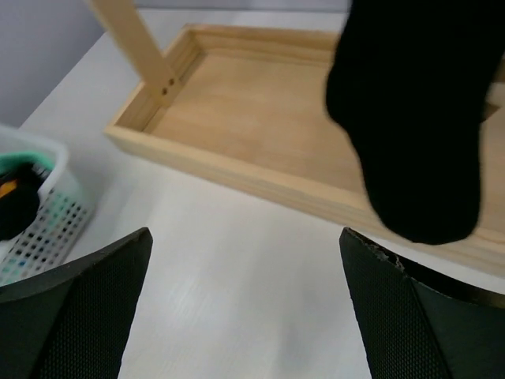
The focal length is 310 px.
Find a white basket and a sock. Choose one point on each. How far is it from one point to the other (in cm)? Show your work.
White basket: at (41, 248), depth ≈ 36.2 cm
Sock: at (416, 63), depth ≈ 15.3 cm
Difference in the image plane ≈ 35.7 cm
Depth difference = 36.2 - 15.3 = 20.9 cm
Straight-line distance = sqrt(difference in the image plane^2 + depth difference^2) = sqrt(35.7^2 + 20.9^2) = 41.4 cm
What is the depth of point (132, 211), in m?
0.42
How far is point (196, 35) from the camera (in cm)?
50.7
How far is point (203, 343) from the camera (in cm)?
30.7
